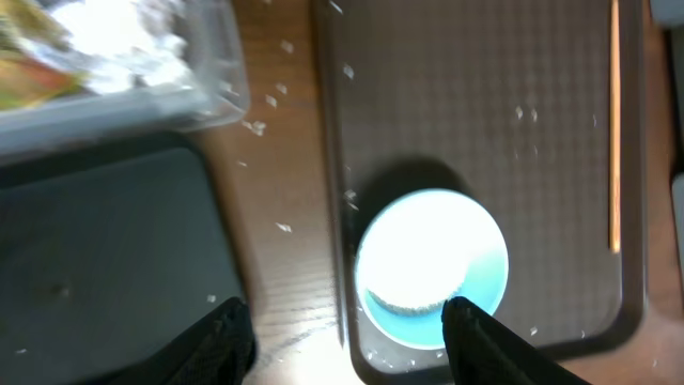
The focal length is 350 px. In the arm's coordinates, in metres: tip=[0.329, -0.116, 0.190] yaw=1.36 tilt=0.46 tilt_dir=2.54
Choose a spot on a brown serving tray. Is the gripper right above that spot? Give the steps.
Brown serving tray: at (466, 111)
Spot straight below the gripper: (299, 226)
Offset right in the image ≈ 0.145 m
Offset up in the image ≈ 0.101 m
Image right, in the arm's axes = (cos(yaw), sin(yaw)) = (cos(1.36), sin(1.36)) = (0.209, 0.978)
Image up, in the arm's axes = (-sin(yaw), cos(yaw)) = (-0.978, 0.209)
Move = offset right × image right + offset up × image up = 0.145 × (0.209, 0.978) + 0.101 × (-0.978, 0.209) = (-0.068, 0.163) m
Goal = tip + move = (0.329, -0.116) + (-0.068, 0.163) = (0.261, 0.047) m
Distance to move = √((-0.068)² + 0.163²) = 0.177 m
Lined up (within 0.02 m)? 0.177 ≥ 0.02, so no
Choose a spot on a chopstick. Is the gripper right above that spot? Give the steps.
Chopstick: at (616, 241)
Spot straight below the gripper: (299, 226)
Offset right in the image ≈ 0.309 m
Offset up in the image ≈ -0.019 m
Image right, in the arm's axes = (cos(yaw), sin(yaw)) = (cos(1.36), sin(1.36)) = (0.209, 0.978)
Image up, in the arm's axes = (-sin(yaw), cos(yaw)) = (-0.978, 0.209)
Move = offset right × image right + offset up × image up = 0.309 × (0.209, 0.978) + (-0.019) × (-0.978, 0.209) = (0.083, 0.298) m
Goal = tip + move = (0.329, -0.116) + (0.083, 0.298) = (0.412, 0.182) m
Distance to move = √(0.083² + 0.298²) = 0.309 m
Lined up (within 0.02 m)? 0.309 ≥ 0.02, so no
